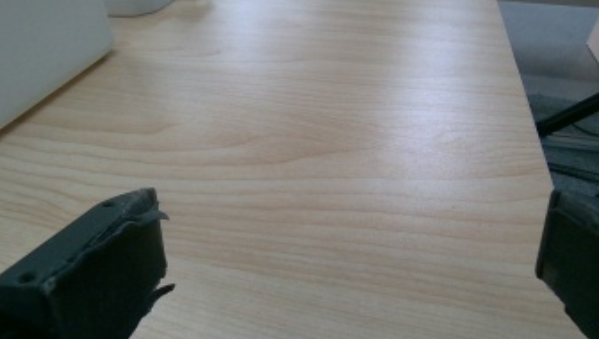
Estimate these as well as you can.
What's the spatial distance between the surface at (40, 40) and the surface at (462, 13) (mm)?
It comes to 347 mm.

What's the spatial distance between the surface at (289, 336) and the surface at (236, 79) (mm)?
It comes to 196 mm.

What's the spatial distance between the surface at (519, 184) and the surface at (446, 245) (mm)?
It comes to 58 mm.

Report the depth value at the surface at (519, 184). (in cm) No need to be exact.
Looks like 18 cm.

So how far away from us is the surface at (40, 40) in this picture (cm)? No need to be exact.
Maybe 25 cm.

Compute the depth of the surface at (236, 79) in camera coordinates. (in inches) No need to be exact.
The camera is 11 in from the surface at (236, 79).

